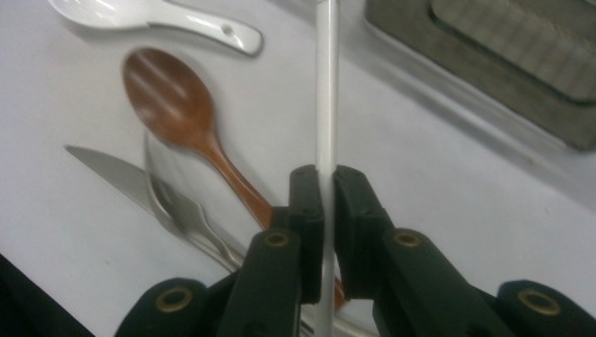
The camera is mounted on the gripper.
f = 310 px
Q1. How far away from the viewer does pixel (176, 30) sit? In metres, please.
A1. roughly 0.185 metres

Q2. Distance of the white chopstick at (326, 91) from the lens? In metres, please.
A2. roughly 0.082 metres

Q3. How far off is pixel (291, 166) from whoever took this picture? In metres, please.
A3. roughly 0.179 metres

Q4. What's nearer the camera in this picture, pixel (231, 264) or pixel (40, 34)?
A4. pixel (231, 264)

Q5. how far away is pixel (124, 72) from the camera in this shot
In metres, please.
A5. roughly 0.173 metres

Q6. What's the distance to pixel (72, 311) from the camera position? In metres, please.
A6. roughly 0.177 metres

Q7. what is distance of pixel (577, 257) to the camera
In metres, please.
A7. roughly 0.159 metres

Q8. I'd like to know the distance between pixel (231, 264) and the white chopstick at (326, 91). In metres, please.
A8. roughly 0.123 metres

